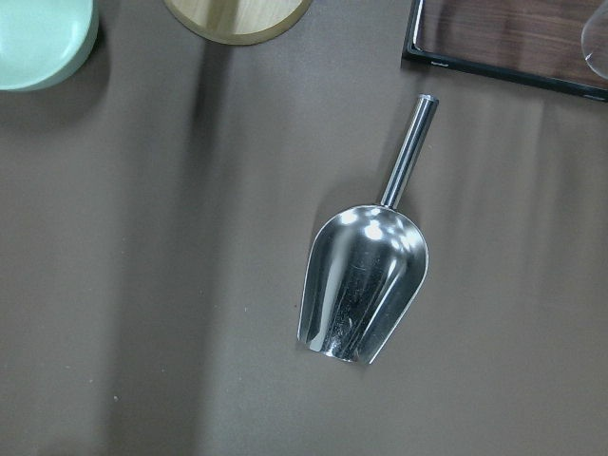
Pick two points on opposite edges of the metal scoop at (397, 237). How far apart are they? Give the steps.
True span ≈ 7.5 cm
Edge pixels: (348, 209), (427, 255)
Span in pixels = √((427 - 348)² + (255 - 209)²) = 91 px
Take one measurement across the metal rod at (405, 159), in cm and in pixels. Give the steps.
True span ≈ 9.2 cm
Edge pixels: (388, 206), (429, 95)
Span in pixels = √((429 - 388)² + (206 - 95)²) = 118 px
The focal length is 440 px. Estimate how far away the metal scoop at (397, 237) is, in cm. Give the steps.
Distance from the camera = focal length × true span / span in pixels = 440 × 7.5 / 91 = 36.3 cm
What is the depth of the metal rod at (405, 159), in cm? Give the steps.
Distance from the camera = focal length × true span / span in pixels = 440 × 9.2 / 118 = 34.3 cm
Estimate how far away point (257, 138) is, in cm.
39.5
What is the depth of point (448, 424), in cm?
41.1
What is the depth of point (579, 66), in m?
0.399
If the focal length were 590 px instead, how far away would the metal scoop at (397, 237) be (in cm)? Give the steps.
Distance from the camera = focal length × true span / span in pixels = 590 × 7.5 / 91 = 48.6 cm
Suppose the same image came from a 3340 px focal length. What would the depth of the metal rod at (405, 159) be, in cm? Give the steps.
Distance from the camera = focal length × true span / span in pixels = 3340 × 9.2 / 118 = 260.4 cm
